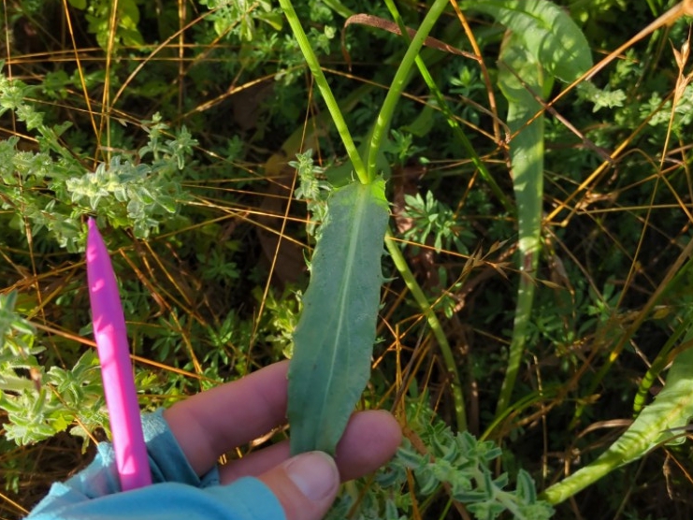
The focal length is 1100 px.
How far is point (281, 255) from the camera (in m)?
0.463
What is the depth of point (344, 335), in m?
0.357
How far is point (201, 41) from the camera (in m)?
0.472
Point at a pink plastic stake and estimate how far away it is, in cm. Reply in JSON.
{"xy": [115, 364], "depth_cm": 32.1}
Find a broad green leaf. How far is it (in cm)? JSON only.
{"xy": [338, 319], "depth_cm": 35.9}
